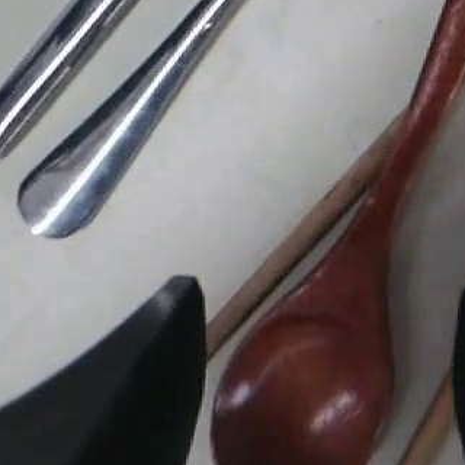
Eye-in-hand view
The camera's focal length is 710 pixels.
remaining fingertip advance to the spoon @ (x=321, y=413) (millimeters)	30
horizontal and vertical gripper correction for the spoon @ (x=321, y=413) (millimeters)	1 right, then 38 down
